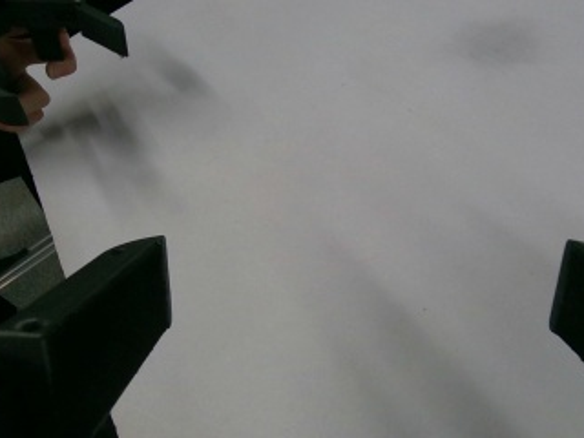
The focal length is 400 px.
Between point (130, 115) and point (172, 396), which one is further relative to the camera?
point (130, 115)

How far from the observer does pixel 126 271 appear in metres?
0.079

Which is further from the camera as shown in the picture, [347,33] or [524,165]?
[347,33]

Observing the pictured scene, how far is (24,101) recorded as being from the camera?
0.328m

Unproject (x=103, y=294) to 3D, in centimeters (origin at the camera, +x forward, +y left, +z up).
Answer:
(7.1, 3.3, -1.3)

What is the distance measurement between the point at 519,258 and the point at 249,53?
0.292 metres

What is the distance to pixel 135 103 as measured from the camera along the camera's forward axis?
384mm

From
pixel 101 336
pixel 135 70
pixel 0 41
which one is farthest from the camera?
pixel 135 70

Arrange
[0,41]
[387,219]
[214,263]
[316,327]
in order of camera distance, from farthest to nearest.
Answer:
1. [0,41]
2. [214,263]
3. [387,219]
4. [316,327]

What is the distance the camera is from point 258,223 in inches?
10.23

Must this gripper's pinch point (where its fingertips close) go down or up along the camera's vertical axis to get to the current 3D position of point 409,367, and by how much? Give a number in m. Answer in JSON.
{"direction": "down", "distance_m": 0.064}

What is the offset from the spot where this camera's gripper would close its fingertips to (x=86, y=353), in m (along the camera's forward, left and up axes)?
(-0.045, 0.050, -0.015)

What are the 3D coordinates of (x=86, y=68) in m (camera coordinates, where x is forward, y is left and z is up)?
(0.453, 0.226, 0.167)

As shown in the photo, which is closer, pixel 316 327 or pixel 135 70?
pixel 316 327

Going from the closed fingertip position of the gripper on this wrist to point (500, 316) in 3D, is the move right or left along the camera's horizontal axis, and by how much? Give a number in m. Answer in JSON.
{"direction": "right", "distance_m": 0.083}

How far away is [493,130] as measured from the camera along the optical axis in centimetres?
23.8

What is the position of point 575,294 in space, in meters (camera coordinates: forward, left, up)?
(0.082, -0.062, -0.017)

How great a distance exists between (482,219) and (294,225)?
0.110 m

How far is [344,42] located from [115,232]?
0.237 meters

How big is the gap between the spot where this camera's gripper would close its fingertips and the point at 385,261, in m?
0.112

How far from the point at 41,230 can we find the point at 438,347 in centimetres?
166.5

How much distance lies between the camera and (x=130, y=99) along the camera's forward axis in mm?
391

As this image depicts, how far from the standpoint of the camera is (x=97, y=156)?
357 millimetres

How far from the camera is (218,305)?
237 mm

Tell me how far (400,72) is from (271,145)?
112mm

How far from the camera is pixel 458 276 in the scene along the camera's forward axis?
19.9 cm

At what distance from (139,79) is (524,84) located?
34.5 cm
